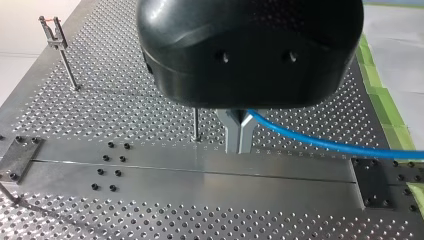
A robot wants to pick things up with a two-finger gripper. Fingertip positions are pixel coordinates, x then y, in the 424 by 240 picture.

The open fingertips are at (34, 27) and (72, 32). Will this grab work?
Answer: Yes

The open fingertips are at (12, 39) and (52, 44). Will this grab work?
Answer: No

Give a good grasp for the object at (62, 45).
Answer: [[38, 23], [68, 37]]

